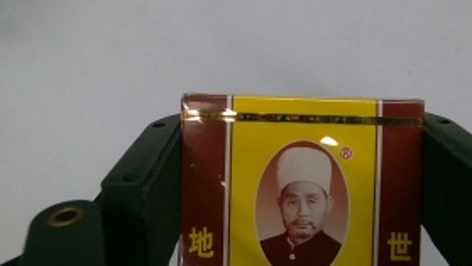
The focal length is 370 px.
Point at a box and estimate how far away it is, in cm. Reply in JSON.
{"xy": [303, 165], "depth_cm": 7.7}
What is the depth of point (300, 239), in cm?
7.6
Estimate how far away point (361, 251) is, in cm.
7.6
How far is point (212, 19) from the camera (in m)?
0.22
